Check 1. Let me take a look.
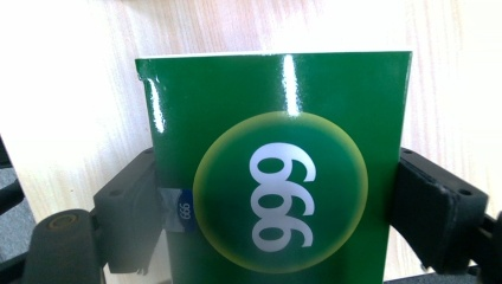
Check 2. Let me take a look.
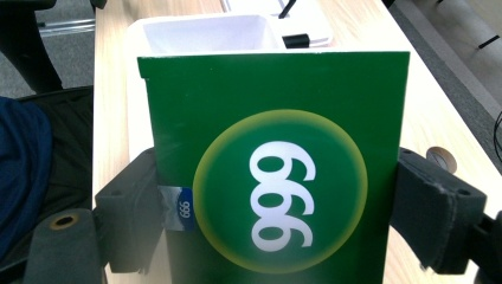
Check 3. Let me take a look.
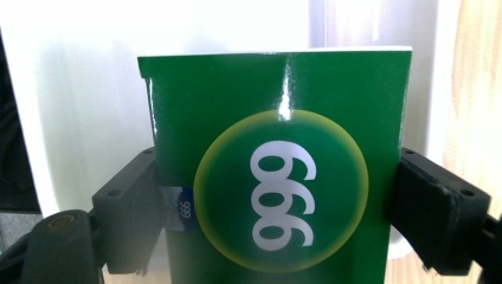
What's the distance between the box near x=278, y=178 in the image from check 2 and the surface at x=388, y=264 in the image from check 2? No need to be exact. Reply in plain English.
Close to 326 mm.

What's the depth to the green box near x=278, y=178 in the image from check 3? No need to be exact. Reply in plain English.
Looks like 77 mm.

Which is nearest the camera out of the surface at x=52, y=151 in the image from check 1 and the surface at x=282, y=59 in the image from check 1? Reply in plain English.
The surface at x=282, y=59 in the image from check 1, it seems.

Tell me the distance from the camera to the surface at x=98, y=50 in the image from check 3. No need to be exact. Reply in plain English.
About 225 mm from the camera.

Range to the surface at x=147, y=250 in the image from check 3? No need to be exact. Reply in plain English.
It's roughly 76 mm from the lens.

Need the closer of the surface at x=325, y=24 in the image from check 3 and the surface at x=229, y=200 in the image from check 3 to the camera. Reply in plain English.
The closer one is the surface at x=229, y=200 in the image from check 3.

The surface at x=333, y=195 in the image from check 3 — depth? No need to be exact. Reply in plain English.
79 mm, roughly.

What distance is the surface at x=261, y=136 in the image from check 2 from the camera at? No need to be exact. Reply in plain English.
Depth: 74 mm.

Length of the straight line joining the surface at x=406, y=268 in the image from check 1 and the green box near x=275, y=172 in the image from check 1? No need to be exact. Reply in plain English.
I get 191 mm.

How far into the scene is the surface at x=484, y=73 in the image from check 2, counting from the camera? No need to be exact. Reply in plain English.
Around 1463 mm.

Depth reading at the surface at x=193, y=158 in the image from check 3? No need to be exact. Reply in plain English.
About 77 mm.

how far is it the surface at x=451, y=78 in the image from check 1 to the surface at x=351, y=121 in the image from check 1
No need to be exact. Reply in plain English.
My estimate is 143 mm.

